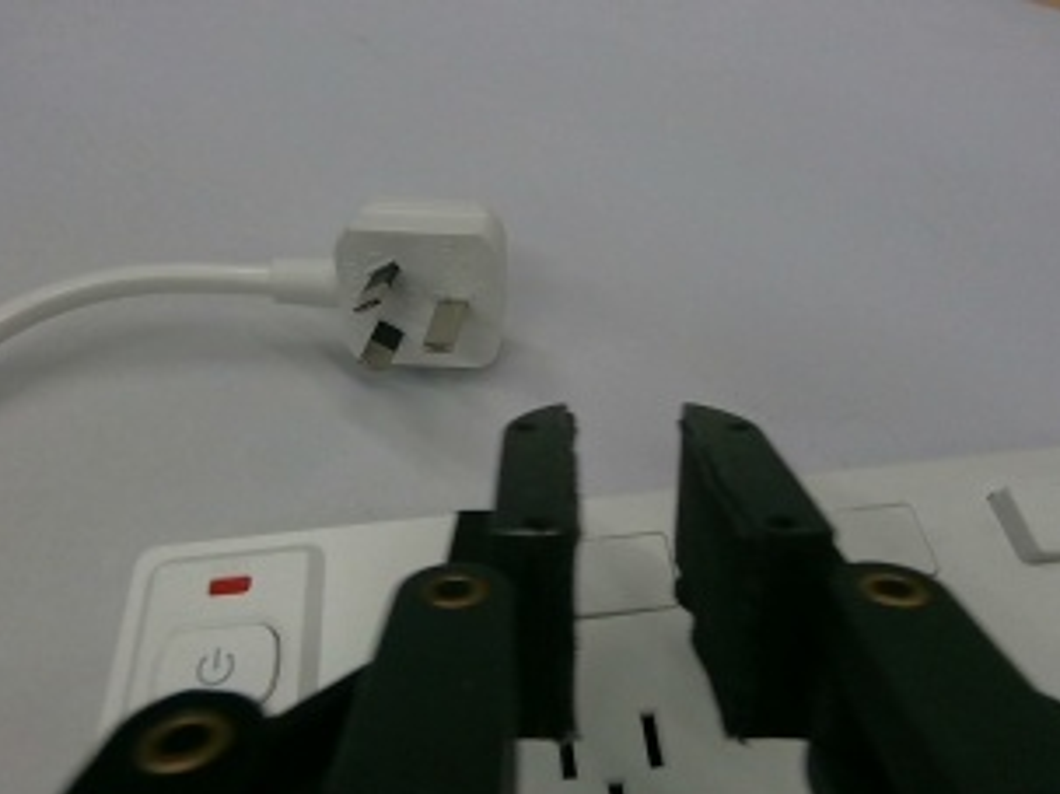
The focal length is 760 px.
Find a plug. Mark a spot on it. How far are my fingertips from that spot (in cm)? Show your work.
Where the fingertips would meet: pixel (618, 463), depth ~ 11.2 cm
Plug: pixel (421, 250), depth ~ 16.3 cm
Ahead = object depth - fingertip depth = 16.3 - 11.2 = 5.1 cm
Right of the fingertips ~ -3.8 cm
Down from the fingertips ~ -4.3 cm
Total distance = sqrt(ahead**2 + right**2 + down**2) = sqrt(5.1**2 + (-3.8)**2 + (-4.3)**2) = 7.7 cm
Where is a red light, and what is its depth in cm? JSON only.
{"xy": [229, 585], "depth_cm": 12.5}
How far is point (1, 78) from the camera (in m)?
0.271
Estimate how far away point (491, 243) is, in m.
0.164
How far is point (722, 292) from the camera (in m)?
0.204
